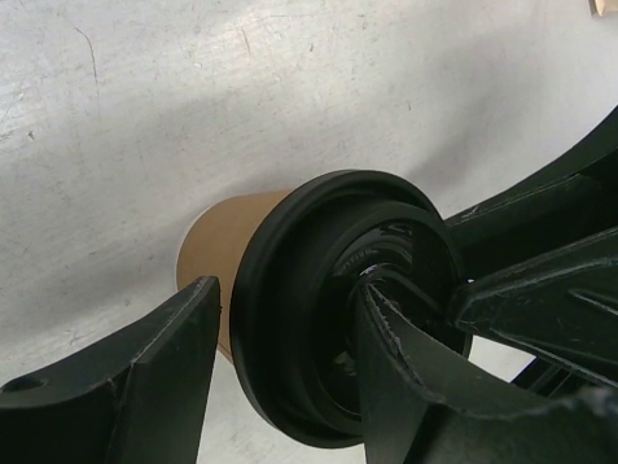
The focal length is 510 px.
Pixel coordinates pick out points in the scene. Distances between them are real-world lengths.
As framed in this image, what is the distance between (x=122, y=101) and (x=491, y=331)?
0.526 ft

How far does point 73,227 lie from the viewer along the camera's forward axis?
0.638 feet

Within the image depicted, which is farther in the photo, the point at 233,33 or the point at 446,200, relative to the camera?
the point at 446,200

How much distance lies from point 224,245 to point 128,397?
103 millimetres

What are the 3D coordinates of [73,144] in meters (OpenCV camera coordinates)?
(-0.090, -0.033, 0.191)

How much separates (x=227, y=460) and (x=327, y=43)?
21.1 cm

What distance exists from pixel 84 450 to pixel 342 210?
0.328 ft

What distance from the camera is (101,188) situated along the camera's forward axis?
199 mm

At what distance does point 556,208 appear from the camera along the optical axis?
0.193 meters

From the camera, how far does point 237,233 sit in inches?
6.82

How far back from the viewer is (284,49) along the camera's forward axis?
0.240 meters

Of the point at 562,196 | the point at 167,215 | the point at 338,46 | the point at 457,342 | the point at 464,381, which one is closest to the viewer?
the point at 464,381

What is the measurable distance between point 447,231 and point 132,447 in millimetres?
117

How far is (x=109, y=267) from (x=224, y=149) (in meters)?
0.071

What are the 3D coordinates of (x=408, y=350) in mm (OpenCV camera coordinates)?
(18, 22, 93)

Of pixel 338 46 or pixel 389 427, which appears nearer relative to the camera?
pixel 389 427

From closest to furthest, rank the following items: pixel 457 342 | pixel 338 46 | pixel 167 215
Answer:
pixel 457 342
pixel 167 215
pixel 338 46

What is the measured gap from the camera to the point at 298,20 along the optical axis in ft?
0.794

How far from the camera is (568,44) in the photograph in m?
0.375

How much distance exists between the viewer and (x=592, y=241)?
158mm

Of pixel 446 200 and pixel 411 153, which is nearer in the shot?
pixel 411 153

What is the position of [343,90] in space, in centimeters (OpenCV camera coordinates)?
(1.8, -7.3, 26.2)

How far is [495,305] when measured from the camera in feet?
0.519
